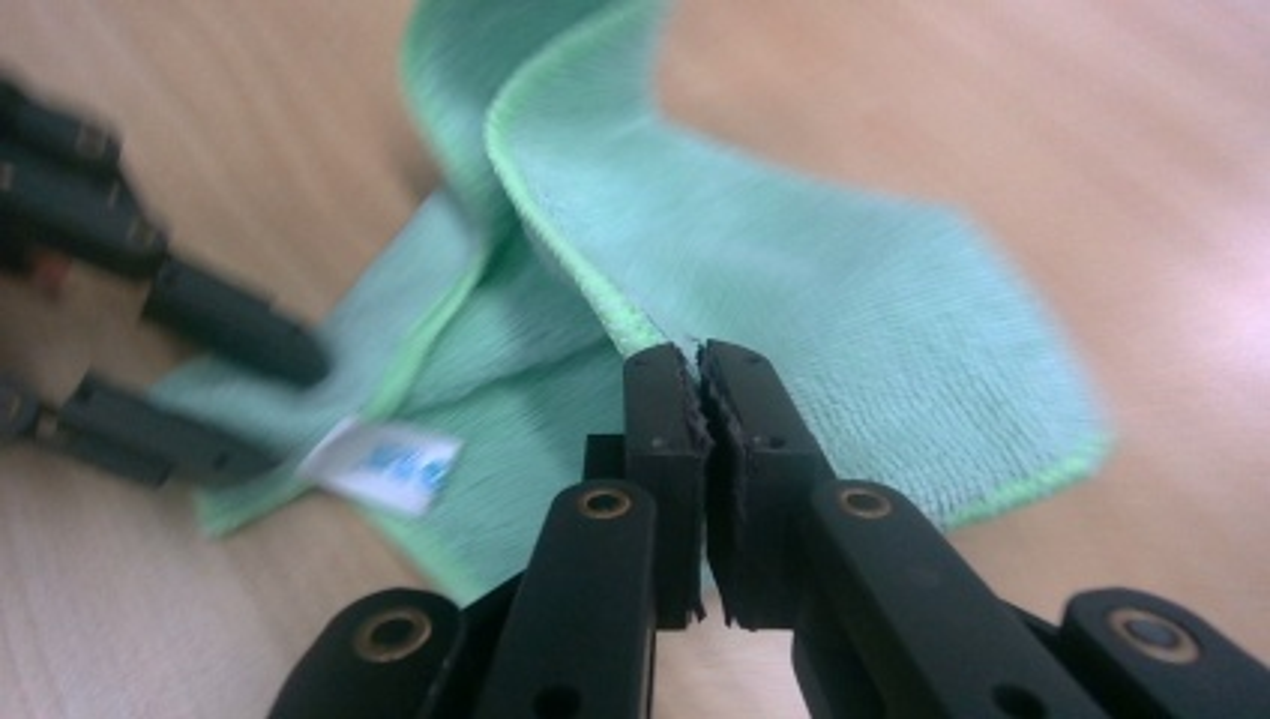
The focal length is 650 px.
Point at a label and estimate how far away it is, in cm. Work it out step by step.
Position in the image: (381, 456)
Edges: (319, 442), (444, 483)
Size in pixels = √((444 - 319)² + (483 - 442)²) = 132 px
True size ≈ 3.3 cm
Depth = focal length · true size / size in pixels = 650 · 3.3 / 132 = 16.2 cm
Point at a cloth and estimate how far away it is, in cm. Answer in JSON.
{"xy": [837, 283], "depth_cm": 17.7}
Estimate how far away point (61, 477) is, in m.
0.166
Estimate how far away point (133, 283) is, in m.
0.152
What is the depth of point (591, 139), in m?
0.202
